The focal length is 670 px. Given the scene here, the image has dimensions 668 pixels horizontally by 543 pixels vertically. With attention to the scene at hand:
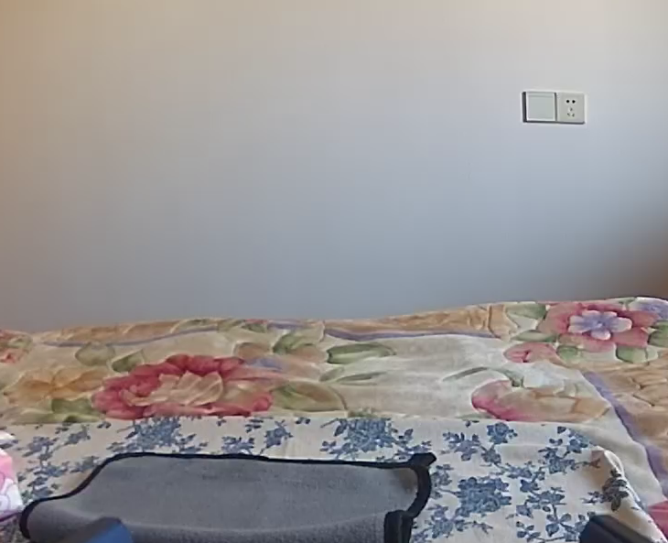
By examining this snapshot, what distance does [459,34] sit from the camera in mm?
1722

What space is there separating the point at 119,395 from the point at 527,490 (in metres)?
0.57

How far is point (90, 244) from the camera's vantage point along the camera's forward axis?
192.8 cm

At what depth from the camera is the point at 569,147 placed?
1.74 meters

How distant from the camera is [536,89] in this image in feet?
5.65

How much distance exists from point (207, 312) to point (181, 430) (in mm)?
1251

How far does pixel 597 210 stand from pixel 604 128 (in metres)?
0.23

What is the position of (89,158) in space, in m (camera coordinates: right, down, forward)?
(-0.714, -0.343, 1.884)

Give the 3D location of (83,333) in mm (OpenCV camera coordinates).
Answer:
(-452, 103, 1163)

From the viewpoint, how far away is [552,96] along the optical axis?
5.649 ft

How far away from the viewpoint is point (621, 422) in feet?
2.27

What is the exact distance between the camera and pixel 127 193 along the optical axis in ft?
6.21

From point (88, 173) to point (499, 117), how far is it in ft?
3.83

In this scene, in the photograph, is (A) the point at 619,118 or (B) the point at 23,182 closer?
(A) the point at 619,118

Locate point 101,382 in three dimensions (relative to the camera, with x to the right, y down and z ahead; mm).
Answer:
(-338, 153, 932)

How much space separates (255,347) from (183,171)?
3.189 ft

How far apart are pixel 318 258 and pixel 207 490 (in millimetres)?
1353

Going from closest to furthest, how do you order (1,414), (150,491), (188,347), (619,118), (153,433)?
1. (150,491)
2. (153,433)
3. (1,414)
4. (188,347)
5. (619,118)

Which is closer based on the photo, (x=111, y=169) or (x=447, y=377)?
(x=447, y=377)

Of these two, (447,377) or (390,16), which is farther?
(390,16)

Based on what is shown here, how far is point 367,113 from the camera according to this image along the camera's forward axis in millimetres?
1785

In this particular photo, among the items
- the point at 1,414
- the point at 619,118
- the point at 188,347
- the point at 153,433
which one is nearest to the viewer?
the point at 153,433

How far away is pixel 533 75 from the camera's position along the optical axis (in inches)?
67.62
